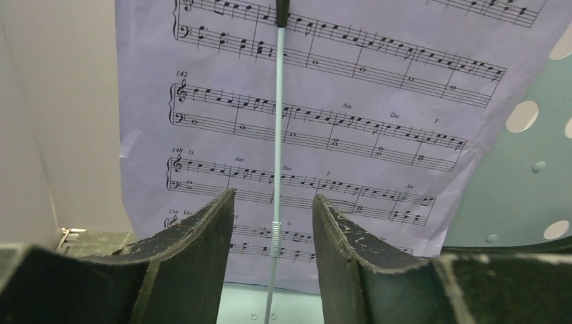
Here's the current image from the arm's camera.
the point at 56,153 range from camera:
62.8 centimeters
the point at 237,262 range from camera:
19.7 centimeters
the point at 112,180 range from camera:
68.6 centimeters
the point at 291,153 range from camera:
16.6 centimeters
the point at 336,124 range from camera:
15.9 centimeters
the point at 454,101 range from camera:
15.9 centimeters
